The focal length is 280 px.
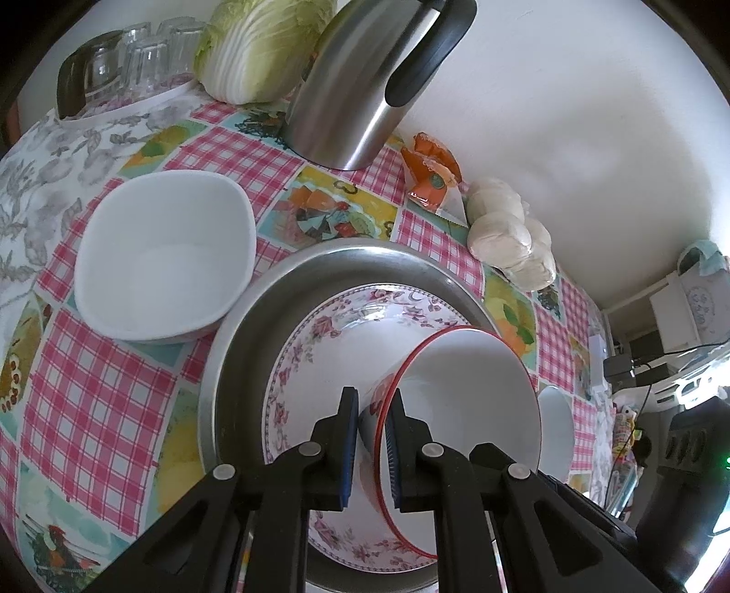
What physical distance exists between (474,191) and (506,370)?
296 mm

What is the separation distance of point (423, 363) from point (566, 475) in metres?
0.246

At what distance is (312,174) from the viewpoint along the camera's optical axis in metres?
0.264

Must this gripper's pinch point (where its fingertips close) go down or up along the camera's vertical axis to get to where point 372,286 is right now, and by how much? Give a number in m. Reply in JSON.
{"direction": "up", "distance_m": 0.056}

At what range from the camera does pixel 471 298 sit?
219 mm

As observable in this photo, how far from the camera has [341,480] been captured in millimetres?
71

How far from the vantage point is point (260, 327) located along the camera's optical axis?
128mm

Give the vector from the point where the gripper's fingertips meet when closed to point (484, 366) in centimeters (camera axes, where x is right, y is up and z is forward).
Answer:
(6.7, 0.8, 2.0)

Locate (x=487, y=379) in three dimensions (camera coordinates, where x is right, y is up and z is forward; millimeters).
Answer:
(70, -35, 154)

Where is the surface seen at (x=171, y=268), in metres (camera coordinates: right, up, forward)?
(-0.145, 0.038, 0.165)

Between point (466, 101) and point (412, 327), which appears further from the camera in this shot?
point (466, 101)

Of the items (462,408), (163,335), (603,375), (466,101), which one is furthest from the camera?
(603,375)

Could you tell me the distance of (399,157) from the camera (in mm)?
352

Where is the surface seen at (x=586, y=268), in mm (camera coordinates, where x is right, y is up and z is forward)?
(543, 131, 540)

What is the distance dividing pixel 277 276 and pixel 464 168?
444 mm

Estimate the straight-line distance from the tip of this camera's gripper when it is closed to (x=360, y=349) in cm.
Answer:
4.9

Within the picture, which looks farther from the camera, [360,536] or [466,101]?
[466,101]

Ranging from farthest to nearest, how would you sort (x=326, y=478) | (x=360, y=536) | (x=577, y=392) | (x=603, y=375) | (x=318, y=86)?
1. (x=603, y=375)
2. (x=577, y=392)
3. (x=318, y=86)
4. (x=360, y=536)
5. (x=326, y=478)

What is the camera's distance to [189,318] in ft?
0.536

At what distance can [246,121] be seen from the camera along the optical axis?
24.9cm

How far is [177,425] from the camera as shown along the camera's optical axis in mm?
138

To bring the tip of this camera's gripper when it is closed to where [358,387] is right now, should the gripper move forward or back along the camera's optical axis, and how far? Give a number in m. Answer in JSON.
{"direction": "forward", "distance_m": 0.039}

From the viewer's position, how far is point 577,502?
0.097 metres

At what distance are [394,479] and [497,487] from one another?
0.031 meters

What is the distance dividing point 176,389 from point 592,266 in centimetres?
80.0

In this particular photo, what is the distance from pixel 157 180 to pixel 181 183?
18 mm

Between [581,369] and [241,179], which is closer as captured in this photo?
[241,179]
